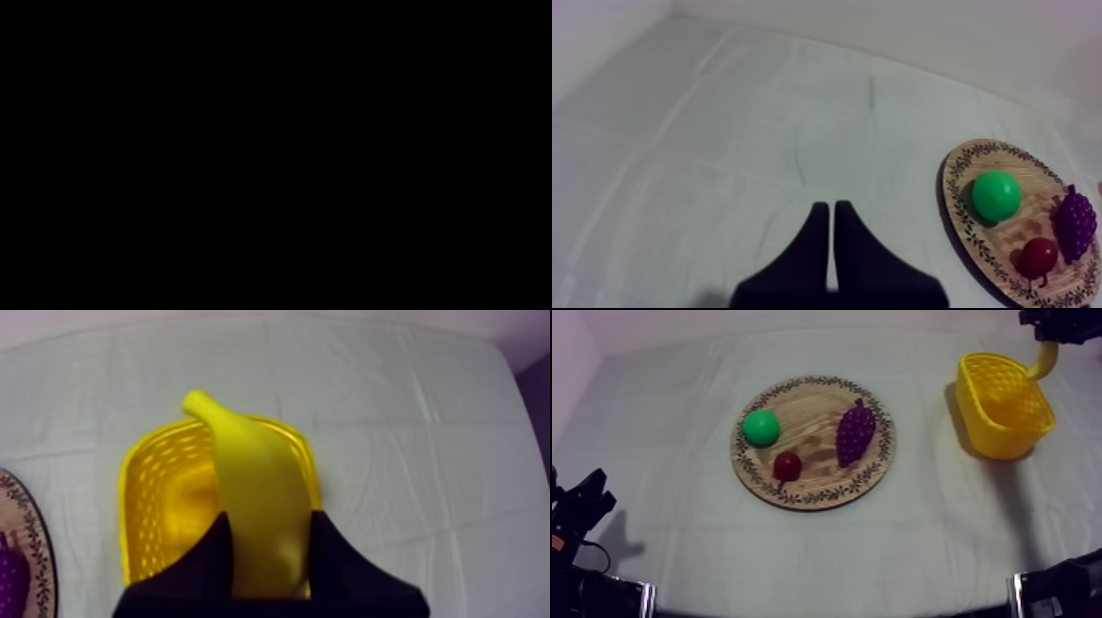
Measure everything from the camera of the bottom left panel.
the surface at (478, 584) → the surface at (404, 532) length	0.167 m
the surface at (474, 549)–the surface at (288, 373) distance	0.384 m
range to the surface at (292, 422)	0.412 m
